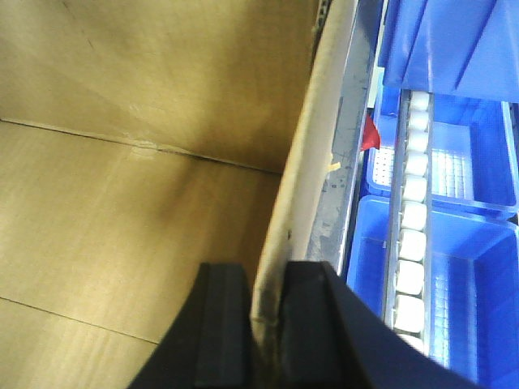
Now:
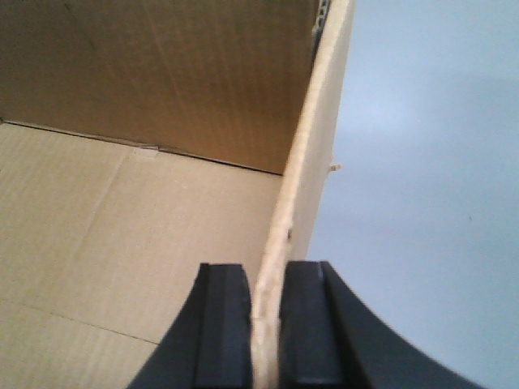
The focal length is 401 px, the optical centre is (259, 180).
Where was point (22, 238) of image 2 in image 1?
[21, 238]
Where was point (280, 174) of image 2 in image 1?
[280, 174]
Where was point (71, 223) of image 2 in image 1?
[70, 222]
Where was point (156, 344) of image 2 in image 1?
[155, 343]
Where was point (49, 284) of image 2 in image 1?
[48, 284]
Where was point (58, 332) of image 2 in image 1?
[58, 332]
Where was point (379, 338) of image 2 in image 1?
on the gripper
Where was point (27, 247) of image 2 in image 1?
[26, 247]
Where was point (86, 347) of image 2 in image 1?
[85, 346]
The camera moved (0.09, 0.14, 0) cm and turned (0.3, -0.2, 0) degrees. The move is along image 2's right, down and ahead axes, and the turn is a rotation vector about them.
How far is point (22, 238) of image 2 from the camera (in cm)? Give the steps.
Same point in image 1: (21, 238)
Lens distortion: small
With the camera's turn undone = (21, 238) rotated by (-0.3, 0.2, 0) degrees = (23, 240)
Disparity in y = 240 − 238 = 2 px, too small to triangulate
Depth ≈ 32.0 cm
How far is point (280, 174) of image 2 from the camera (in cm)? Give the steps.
Same point in image 1: (280, 174)
Lens distortion: small
With the camera's turn undone = (280, 174) rotated by (-0.3, 0.2, 0) degrees = (281, 176)
Disparity in y = 176 − 174 = 2 px, too small to triangulate
Depth ≈ 33.7 cm
